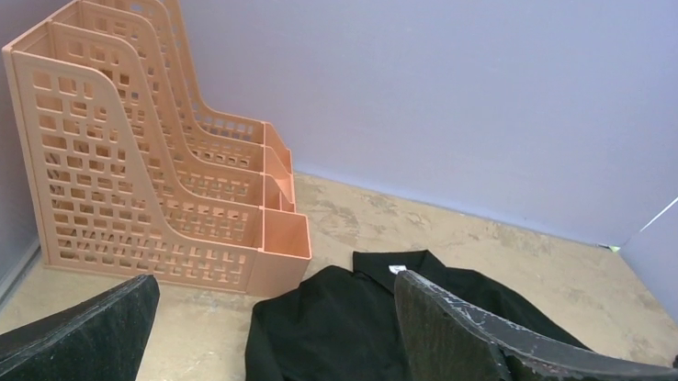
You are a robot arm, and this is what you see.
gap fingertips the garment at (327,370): 14 inches
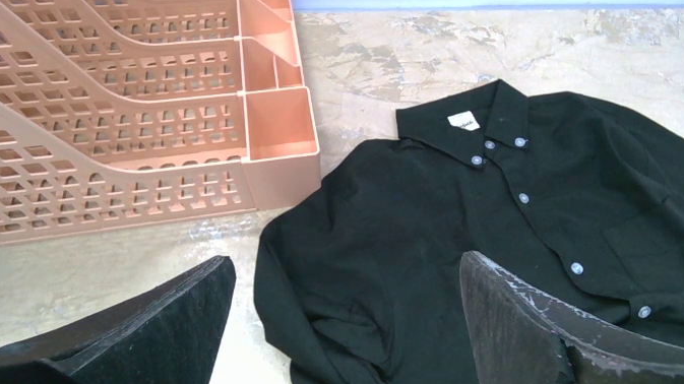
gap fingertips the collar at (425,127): 15 inches
